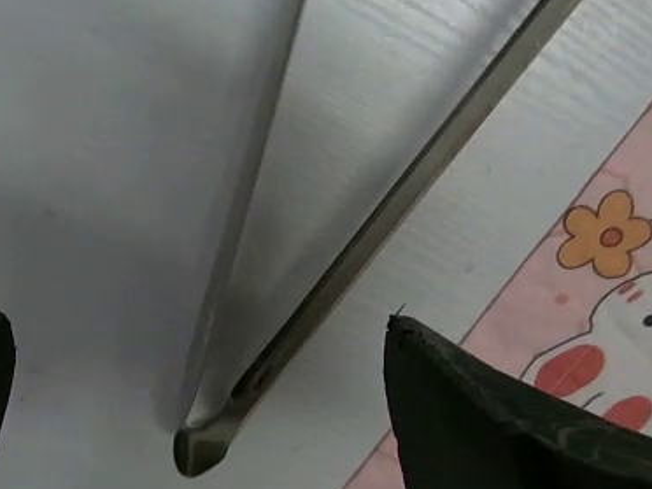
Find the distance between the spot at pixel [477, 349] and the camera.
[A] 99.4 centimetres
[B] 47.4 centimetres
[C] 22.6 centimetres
C
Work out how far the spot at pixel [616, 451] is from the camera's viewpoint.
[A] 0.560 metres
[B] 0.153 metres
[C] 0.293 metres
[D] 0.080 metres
D
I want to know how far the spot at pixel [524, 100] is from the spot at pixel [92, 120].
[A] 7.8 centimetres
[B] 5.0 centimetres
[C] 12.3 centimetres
C
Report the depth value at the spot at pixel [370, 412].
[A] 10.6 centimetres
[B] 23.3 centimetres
B
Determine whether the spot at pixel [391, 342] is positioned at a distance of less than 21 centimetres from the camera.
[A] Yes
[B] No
A
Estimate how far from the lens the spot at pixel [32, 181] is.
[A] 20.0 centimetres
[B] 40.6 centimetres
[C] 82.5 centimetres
A
